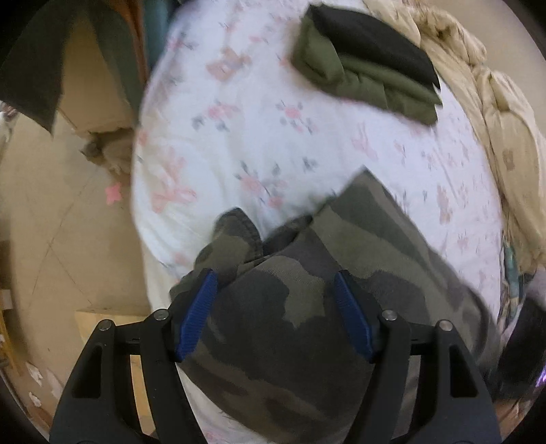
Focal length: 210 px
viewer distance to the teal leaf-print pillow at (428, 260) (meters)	not found
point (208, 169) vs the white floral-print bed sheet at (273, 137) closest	point (208, 169)
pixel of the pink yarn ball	not in this picture
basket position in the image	not visible
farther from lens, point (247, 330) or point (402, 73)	point (402, 73)
